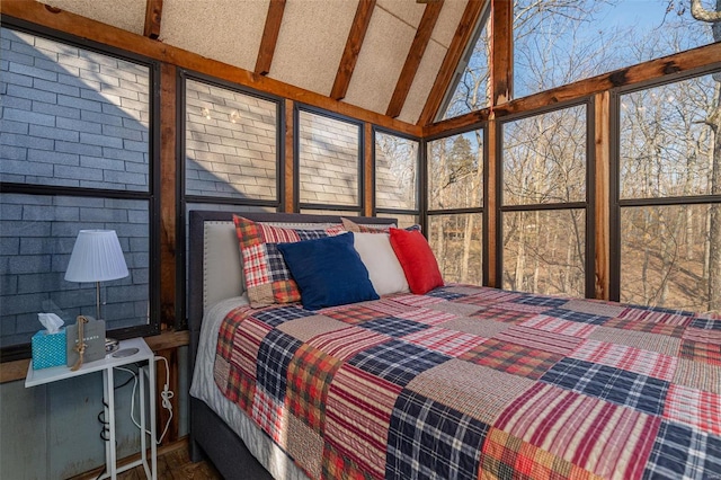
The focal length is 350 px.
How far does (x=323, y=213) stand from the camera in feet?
10.3

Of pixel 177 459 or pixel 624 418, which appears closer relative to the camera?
pixel 624 418

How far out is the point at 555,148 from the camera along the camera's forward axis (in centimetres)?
300

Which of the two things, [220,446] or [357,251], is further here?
[357,251]

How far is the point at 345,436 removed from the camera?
3.20 ft

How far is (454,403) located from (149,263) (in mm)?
2040

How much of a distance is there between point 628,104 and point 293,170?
2.58 metres

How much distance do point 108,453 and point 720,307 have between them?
3.71 meters

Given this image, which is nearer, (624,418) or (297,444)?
(624,418)

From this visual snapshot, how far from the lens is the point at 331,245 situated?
202 centimetres

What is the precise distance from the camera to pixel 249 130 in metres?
2.64

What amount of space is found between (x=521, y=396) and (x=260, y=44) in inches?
108

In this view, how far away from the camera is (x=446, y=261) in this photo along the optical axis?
3734 millimetres

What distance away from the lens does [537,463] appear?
0.63 meters

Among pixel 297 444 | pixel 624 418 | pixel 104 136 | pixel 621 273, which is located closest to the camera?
pixel 624 418

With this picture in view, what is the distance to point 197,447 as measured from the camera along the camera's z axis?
2008 mm

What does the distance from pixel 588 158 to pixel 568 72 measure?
0.78 m

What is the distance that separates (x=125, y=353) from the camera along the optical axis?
171 cm

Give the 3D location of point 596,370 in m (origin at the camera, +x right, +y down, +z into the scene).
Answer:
(0.65, 0.36, 0.97)

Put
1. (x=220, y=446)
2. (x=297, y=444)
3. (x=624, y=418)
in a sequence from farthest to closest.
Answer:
(x=220, y=446) → (x=297, y=444) → (x=624, y=418)

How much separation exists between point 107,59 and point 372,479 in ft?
8.28

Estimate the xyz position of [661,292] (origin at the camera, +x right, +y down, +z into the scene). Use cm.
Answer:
(214, 37, 249)

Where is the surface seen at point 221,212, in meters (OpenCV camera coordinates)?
(-0.89, -0.18, 2.23)
